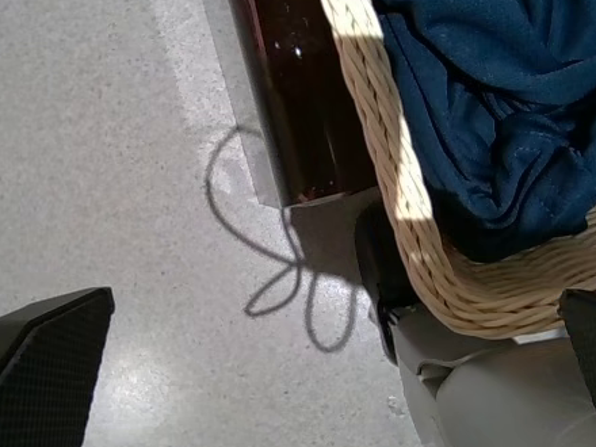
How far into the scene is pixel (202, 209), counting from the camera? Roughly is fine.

approximately 53 cm

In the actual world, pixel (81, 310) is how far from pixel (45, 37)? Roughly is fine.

approximately 52 cm

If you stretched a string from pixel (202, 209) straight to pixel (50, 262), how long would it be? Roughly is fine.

approximately 17 cm

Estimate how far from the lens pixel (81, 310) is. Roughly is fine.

approximately 9 cm

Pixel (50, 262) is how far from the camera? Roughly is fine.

approximately 54 cm

